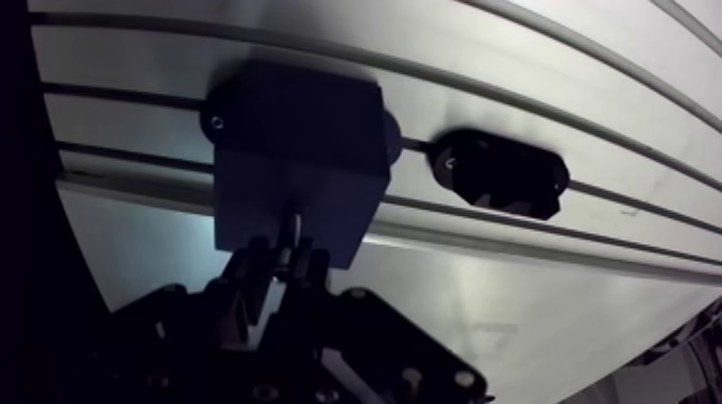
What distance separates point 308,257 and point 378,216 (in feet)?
0.481

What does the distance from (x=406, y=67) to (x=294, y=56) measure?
0.061m

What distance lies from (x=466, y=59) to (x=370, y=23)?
2.21 inches

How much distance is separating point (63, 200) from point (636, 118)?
0.421m

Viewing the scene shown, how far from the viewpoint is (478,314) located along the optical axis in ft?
1.295

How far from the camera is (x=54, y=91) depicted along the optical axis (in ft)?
0.679

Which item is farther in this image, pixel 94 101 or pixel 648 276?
pixel 648 276

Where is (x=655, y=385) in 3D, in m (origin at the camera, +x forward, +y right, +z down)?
(1.860, 1.828, 1.052)

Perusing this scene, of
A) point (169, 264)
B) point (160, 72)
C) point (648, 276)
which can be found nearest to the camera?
point (160, 72)

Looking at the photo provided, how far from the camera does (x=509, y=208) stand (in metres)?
0.240

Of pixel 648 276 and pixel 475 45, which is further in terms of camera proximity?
pixel 648 276

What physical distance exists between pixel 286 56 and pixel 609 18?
181 mm

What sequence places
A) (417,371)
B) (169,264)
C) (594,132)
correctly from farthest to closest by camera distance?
(169,264), (594,132), (417,371)

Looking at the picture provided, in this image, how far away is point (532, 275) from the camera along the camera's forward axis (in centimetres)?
34.6

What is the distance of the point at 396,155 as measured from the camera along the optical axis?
0.246 metres

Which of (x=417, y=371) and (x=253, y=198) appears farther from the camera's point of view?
(x=253, y=198)

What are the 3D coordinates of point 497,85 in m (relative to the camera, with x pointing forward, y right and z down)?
(0.217, 0.080, -0.073)

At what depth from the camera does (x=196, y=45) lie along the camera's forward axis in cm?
19.5

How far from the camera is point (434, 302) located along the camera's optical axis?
374 mm

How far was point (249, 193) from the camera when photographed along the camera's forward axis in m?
0.180

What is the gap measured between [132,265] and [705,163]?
1.665 ft

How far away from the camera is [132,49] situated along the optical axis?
0.630 ft

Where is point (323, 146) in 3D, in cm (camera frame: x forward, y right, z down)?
(17.2, -1.4, -2.8)
